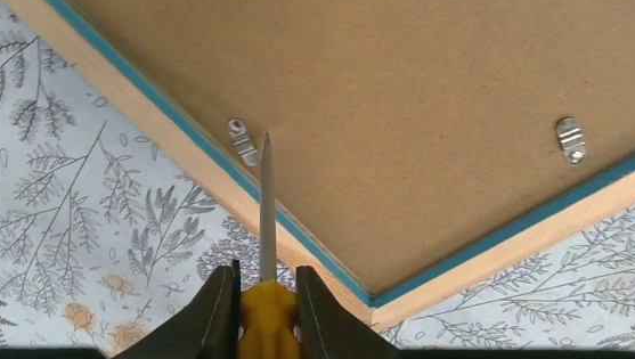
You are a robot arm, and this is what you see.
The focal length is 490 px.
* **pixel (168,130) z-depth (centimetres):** 20.8
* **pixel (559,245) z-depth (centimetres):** 24.7
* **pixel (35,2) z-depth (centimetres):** 18.5
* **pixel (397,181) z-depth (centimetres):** 22.4
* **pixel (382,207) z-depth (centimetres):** 23.2
